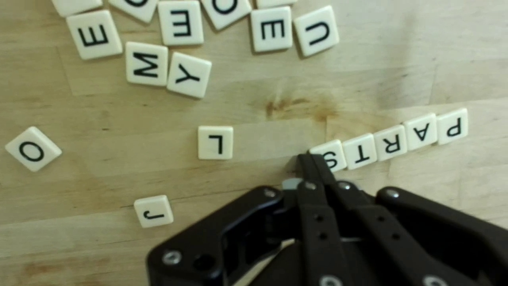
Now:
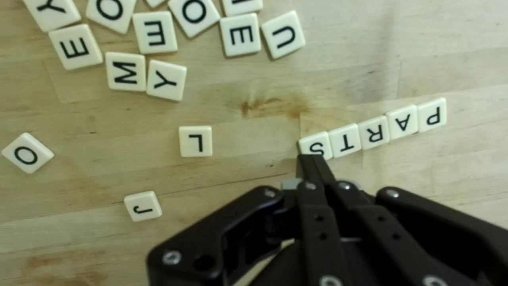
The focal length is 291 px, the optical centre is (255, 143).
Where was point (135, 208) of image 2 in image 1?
[146, 213]
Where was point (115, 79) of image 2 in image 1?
[134, 72]
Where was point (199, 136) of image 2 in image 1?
[219, 136]
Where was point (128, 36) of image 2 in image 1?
[152, 26]
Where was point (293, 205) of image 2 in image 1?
on the gripper
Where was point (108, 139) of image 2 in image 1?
[122, 137]
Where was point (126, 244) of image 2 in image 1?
[132, 251]
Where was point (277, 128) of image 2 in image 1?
[302, 131]
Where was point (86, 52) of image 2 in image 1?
[106, 41]
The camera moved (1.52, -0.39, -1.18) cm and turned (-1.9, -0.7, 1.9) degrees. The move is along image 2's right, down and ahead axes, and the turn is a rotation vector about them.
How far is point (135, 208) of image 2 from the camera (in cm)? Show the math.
In image 1: (146, 213)
Lens distortion: small
Corrected for the turn = (146, 213) rotated by (1.9, 0.7, -1.9) degrees = (153, 206)
Disparity in x = 153 - 135 = 18 px
Pixels from centre = 153 - 255 = -102 px
Depth = (focal length · move right - pixels from centre · move ahead) / disparity = (291 · 1.52 - (-102) · (-1.18)) / 18 = (442.32 - 120.36) / 18 = 321.96 / 18 = 17.9 cm
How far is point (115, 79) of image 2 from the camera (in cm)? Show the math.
In image 1: (134, 72)
Lens distortion: small
Corrected for the turn = (134, 72) rotated by (1.9, 0.7, -1.9) degrees = (135, 66)
Disparity in x = 135 - 115 = 20 px
Pixels from centre = 135 - 255 = -120 px
Depth = (focal length · move right - pixels from centre · move ahead) / disparity = (291 · 1.52 - (-120) · (-1.18)) / 20 = (442.32 - 141.6) / 20 = 300.72 / 20 = 15.0 cm
